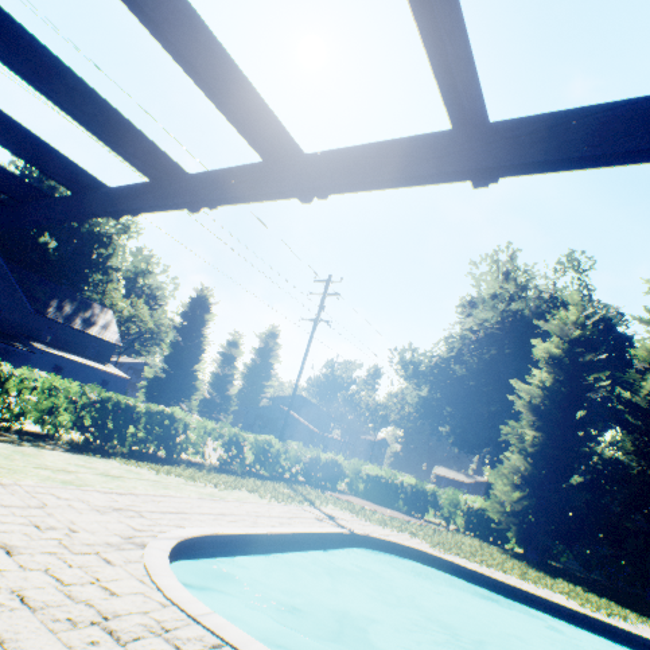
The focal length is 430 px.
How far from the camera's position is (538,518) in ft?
59.9

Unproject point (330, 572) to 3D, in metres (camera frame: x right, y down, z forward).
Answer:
(0.14, 6.65, 11.05)

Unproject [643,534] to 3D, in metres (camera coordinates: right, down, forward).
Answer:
(12.70, 8.41, 16.56)

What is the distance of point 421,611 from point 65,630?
37.1ft

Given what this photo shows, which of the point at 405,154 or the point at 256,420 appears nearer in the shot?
the point at 405,154

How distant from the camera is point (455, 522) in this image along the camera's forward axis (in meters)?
22.1

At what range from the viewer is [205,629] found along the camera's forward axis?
4.02 meters

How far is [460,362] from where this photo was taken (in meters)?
38.1

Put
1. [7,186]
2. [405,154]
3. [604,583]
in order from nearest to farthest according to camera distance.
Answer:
[405,154]
[7,186]
[604,583]

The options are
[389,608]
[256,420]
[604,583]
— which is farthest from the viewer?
[256,420]

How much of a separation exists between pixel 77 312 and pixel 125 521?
50113 millimetres

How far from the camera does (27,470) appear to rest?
8.19 metres

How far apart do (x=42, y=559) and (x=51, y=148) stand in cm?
434

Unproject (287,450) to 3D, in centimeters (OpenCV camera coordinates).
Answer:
(-191, 641, 2138)

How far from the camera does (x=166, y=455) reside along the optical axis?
53.2 ft

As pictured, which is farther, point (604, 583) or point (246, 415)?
point (246, 415)

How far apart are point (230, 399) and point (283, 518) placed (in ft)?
185

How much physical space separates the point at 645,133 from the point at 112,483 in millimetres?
10517

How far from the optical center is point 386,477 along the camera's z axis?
24.5 meters

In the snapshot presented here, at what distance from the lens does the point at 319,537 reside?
1046 centimetres

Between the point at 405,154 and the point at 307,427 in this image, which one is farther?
the point at 307,427

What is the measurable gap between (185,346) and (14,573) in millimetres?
44582

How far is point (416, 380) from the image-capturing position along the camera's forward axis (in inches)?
1540
